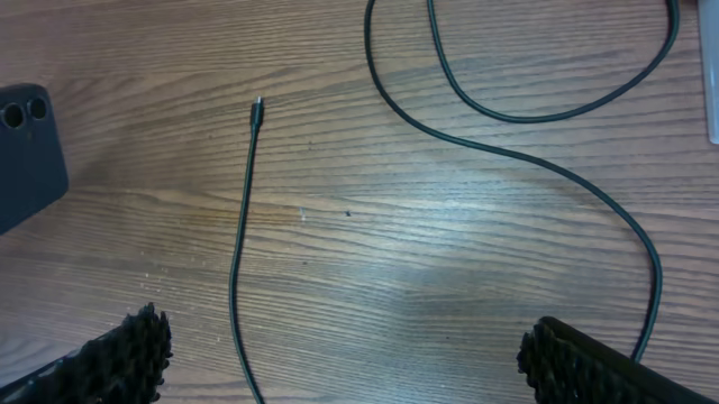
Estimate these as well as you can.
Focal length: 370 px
With the gripper as reference, the phone located at 34,172 sits to the left.
The remaining forward travel before the fingers are even with the phone located at 34,172 is 5.5 in.
